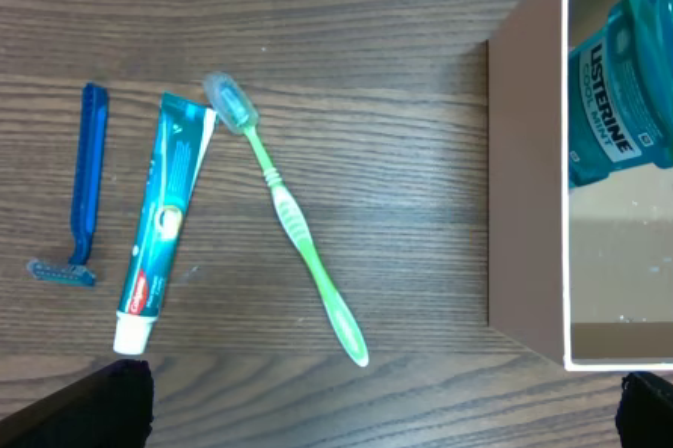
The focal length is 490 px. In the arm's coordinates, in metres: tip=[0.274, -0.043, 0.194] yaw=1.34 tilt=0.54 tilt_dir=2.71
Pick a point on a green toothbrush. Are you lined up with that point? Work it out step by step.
Green toothbrush: pixel (228, 100)
Going straight down, the gripper lands at: (341, 296)
Offset right in the image ≈ -0.065 m
Offset up in the image ≈ 0.109 m
Image right, in the arm's axes = (cos(yaw), sin(yaw)) = (cos(1.34), sin(1.34)) = (0.229, 0.973)
Image up, in the arm's axes = (-sin(yaw), cos(yaw)) = (-0.973, 0.229)
Move = offset right × image right + offset up × image up = -0.065 × (0.229, 0.973) + 0.109 × (-0.973, 0.229) = (-0.121, -0.038) m
Target = tip + move = (0.274, -0.043) + (-0.121, -0.038) = (0.153, -0.081) m
Length of the move = √((-0.121)² + (-0.038)²) = 0.127 m
Lined up (within 0.02 m)? 0.127 ≥ 0.02, so no
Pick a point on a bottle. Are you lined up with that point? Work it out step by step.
Bottle: pixel (669, 68)
Going straight down, the gripper lands at: (341, 296)
Offset right in the image ≈ 0.120 m
Offset up in the image ≈ 0.097 m
Image right, in the arm's axes = (cos(yaw), sin(yaw)) = (cos(1.34), sin(1.34)) = (0.229, 0.973)
Image up, in the arm's axes = (-sin(yaw), cos(yaw)) = (-0.973, 0.229)
Move = offset right × image right + offset up × image up = 0.120 × (0.229, 0.973) + 0.097 × (-0.973, 0.229) = (-0.067, 0.139) m
Target = tip + move = (0.274, -0.043) + (-0.067, 0.139) = (0.207, 0.096) m
Length of the move = √((-0.067)² + 0.139²) = 0.154 m
Lined up (within 0.02 m)? 0.154 ≥ 0.02, so no
